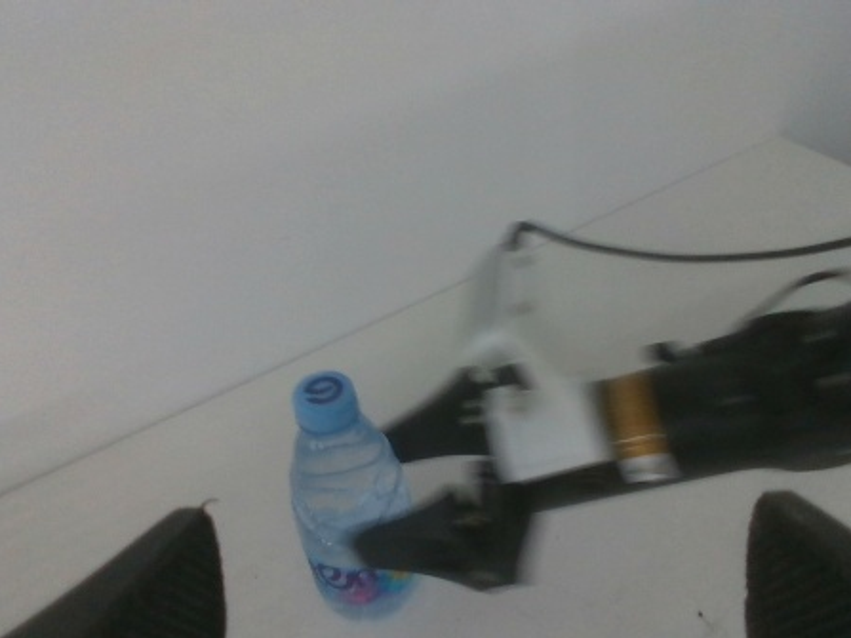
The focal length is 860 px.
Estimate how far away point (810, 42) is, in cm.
86.8
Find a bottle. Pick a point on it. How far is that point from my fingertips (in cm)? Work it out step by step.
Where the fingertips would meet: pixel (483, 567), depth ≈ 11.9 cm
Bottle: pixel (345, 499), depth ≈ 43.4 cm
Ahead = object depth - fingertip depth = 43.4 - 11.9 = 31.5 cm
Right of the fingertips ≈ -5.9 cm
Down from the fingertips ≈ 4.8 cm
Total distance = √(ahead² + right² + down²) = √(31.5² + (-5.9)² + 4.8²) = 32.4 cm
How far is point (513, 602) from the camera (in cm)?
51.4
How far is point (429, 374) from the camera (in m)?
0.684
